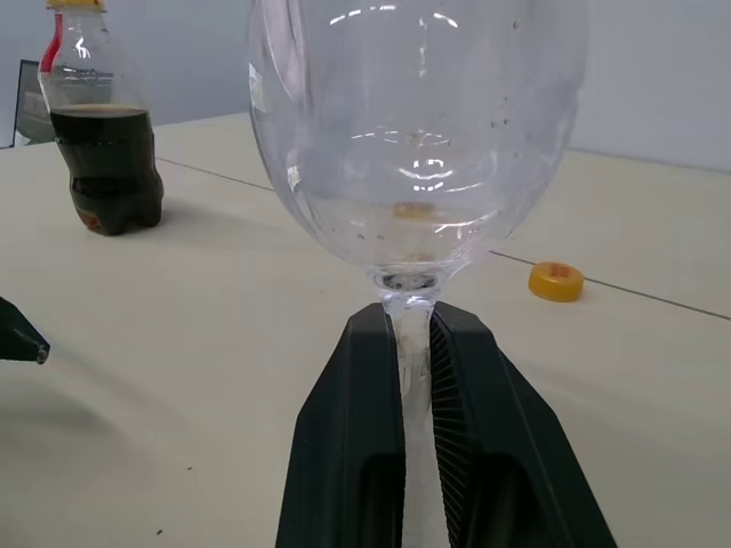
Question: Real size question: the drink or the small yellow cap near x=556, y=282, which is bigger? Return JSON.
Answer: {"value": "drink"}

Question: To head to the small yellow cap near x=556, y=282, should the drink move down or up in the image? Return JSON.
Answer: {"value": "down"}

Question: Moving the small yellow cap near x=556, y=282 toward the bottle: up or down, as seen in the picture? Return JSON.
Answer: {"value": "up"}

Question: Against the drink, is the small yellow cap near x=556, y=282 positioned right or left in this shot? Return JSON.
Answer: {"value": "right"}

